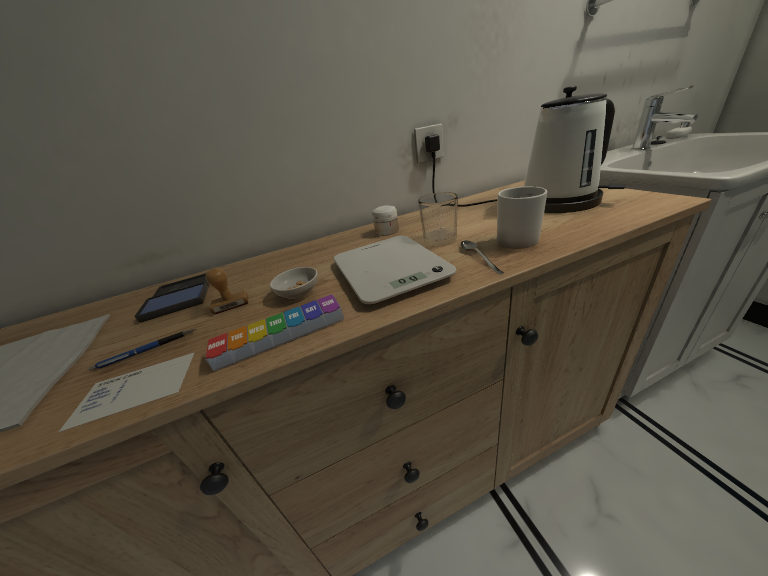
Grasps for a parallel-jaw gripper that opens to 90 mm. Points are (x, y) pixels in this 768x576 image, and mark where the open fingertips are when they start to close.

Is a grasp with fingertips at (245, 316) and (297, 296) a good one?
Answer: No

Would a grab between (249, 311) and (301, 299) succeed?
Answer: No

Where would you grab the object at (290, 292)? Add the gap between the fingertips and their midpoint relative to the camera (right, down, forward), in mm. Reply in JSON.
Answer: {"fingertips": [[275, 305], [325, 286]], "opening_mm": 90, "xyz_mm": [-145, 13, 488]}

